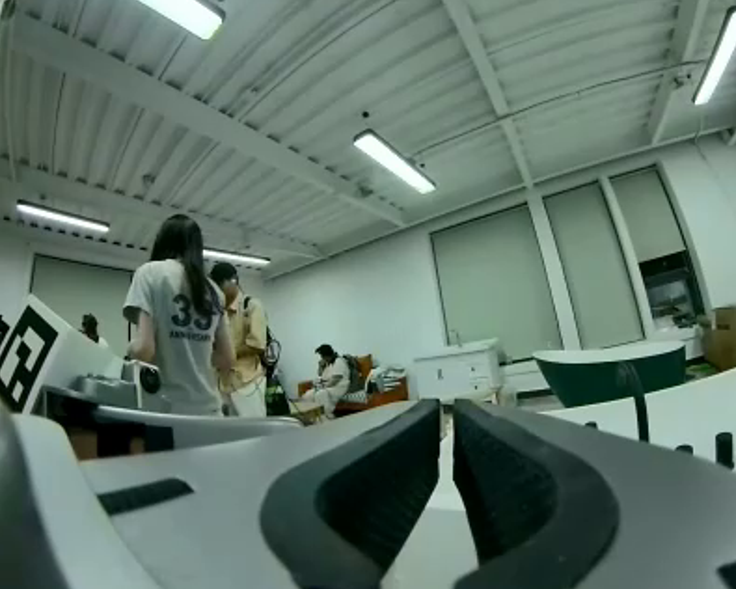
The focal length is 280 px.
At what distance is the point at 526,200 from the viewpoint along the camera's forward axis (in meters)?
3.196

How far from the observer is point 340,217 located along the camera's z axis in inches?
161.89

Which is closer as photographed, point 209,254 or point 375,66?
point 375,66

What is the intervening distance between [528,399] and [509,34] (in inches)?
148.23

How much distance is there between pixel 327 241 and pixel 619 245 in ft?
14.883

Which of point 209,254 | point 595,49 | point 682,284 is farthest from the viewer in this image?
point 209,254

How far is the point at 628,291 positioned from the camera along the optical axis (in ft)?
7.926

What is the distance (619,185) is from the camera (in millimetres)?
2463

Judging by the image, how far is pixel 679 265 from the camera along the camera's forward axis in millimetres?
2071

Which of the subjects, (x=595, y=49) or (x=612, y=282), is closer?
(x=595, y=49)

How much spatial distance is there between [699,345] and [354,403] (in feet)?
14.444

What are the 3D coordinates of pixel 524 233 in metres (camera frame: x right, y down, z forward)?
(2.055, -0.787, 3.279)

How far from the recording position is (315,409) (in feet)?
9.795

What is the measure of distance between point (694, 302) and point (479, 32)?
3.825 metres

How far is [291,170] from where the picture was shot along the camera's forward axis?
2527 mm

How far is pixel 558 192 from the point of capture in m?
2.967

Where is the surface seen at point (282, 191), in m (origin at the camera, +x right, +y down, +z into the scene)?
(-1.050, -1.187, 3.259)

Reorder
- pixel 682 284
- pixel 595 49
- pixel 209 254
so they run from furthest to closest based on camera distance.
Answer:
pixel 209 254
pixel 682 284
pixel 595 49

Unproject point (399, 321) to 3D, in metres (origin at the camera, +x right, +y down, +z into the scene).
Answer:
(0.474, 0.419, 4.336)

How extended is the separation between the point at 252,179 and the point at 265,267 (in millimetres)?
3241

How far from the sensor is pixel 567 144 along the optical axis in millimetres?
2424

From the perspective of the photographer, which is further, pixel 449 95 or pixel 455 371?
pixel 455 371

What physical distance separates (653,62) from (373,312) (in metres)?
4.765
